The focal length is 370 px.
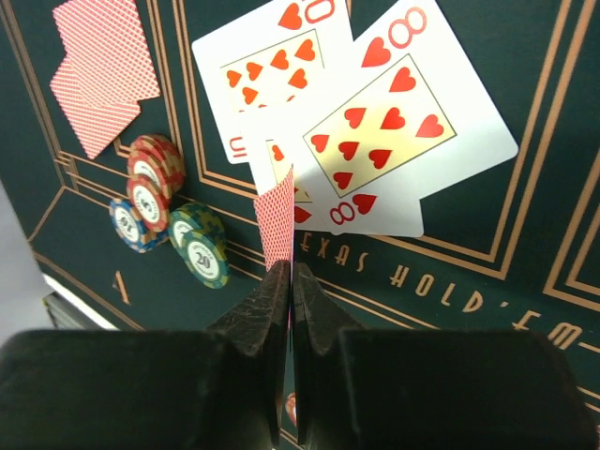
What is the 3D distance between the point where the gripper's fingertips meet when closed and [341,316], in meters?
0.061

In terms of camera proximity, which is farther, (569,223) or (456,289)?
(456,289)

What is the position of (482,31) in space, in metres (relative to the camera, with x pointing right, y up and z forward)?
(0.056, 0.058, 0.111)

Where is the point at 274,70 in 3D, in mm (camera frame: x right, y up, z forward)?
(-10, 67, 161)

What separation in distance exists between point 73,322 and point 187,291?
41.8 centimetres

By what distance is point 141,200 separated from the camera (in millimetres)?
240

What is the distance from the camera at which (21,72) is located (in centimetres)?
31.6

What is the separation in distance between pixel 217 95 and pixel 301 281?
0.383 feet

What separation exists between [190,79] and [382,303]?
0.152 m

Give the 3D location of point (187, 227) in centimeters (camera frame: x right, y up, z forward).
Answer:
(-6.7, -0.2, 22.6)

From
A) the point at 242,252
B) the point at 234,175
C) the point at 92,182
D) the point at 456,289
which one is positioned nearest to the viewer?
the point at 456,289

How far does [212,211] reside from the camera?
230 millimetres

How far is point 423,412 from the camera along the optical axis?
30 millimetres

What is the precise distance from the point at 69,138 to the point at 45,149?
0.067 m

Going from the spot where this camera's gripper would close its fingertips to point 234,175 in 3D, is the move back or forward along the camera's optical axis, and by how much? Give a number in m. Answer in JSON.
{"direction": "forward", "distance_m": 0.056}

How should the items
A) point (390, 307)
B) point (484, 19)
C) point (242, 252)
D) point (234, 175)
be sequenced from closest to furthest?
point (484, 19), point (390, 307), point (234, 175), point (242, 252)

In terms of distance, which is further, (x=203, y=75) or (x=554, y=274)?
(x=203, y=75)

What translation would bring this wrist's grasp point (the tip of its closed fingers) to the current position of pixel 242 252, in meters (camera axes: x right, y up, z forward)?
(-0.032, 0.001, 0.081)

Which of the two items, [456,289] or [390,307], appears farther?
[390,307]

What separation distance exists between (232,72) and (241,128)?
1.06 inches

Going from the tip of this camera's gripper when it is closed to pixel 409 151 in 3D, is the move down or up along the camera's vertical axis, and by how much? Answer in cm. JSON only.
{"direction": "up", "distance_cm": 4.6}

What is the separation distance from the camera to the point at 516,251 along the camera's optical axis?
5.18 inches

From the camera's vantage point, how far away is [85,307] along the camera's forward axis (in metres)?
0.505

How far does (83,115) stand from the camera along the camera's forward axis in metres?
0.272

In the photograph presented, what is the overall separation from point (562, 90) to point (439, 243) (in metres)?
0.066

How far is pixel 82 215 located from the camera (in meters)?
0.366

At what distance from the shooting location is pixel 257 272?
23.0 cm
